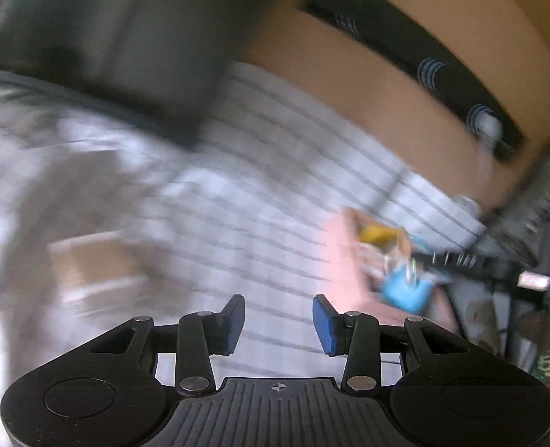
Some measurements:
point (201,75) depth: 14.0 inches
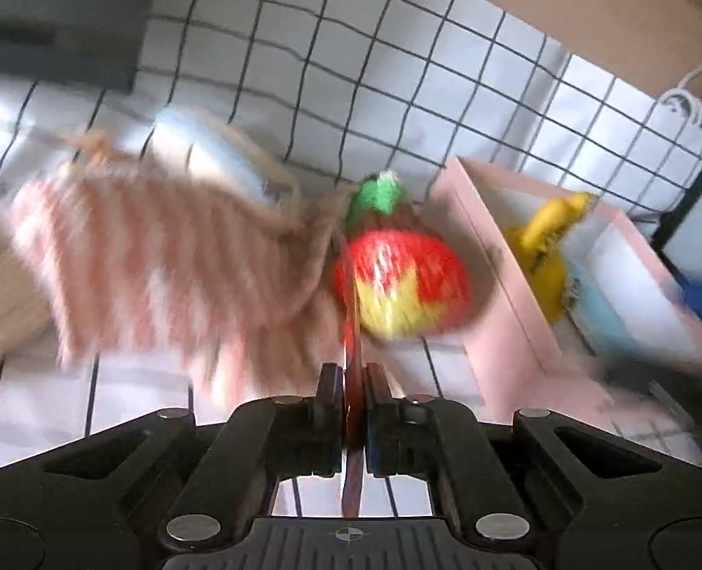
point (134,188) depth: 7.5 inches
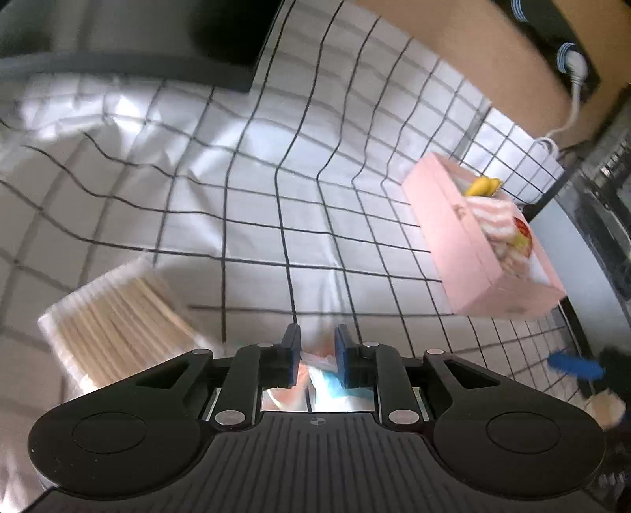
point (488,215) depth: 10.3 inches
